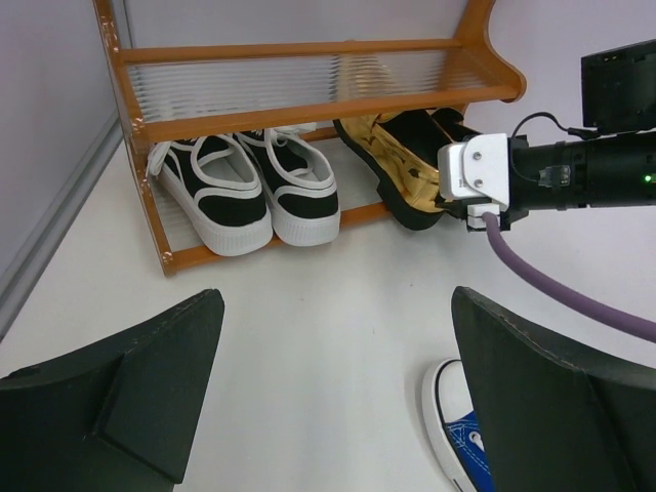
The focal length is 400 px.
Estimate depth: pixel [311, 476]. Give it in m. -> 0.340m
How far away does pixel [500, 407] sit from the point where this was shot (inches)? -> 4.1in
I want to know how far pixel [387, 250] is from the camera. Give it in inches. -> 20.4in
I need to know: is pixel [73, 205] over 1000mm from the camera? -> nope
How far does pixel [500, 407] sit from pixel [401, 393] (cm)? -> 31.7cm
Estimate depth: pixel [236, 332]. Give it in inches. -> 16.2in
